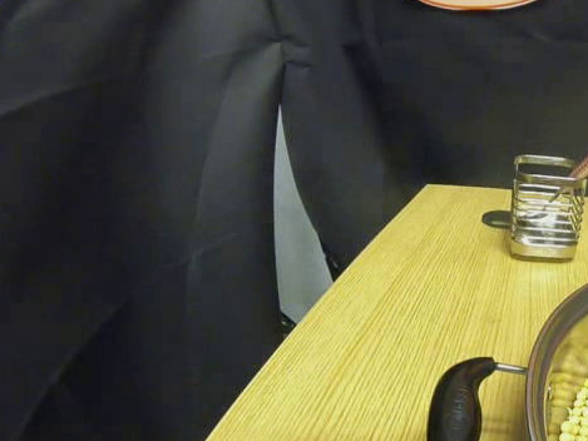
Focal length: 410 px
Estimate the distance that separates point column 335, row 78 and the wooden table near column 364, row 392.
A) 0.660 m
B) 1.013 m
A
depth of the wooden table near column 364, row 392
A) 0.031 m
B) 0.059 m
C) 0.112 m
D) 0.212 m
D
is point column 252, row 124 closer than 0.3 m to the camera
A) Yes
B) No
B
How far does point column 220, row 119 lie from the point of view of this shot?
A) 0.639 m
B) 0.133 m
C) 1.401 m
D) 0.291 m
A
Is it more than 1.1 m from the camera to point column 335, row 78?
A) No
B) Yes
A
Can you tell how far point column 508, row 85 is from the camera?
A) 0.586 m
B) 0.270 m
A
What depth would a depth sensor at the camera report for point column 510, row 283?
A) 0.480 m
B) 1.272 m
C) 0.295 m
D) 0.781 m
C
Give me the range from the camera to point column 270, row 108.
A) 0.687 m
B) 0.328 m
A
